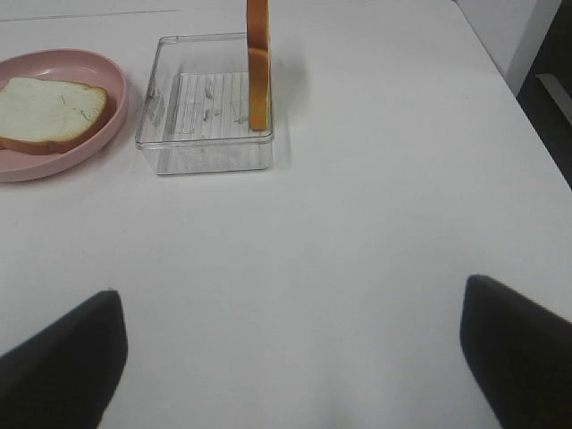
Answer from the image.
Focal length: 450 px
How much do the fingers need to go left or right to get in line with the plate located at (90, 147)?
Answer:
Left by 19.0 cm
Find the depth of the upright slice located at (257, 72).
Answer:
About 43.6 cm
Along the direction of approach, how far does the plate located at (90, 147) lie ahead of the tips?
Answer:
About 34.7 cm
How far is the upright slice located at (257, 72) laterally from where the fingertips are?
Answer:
Left by 2.0 cm
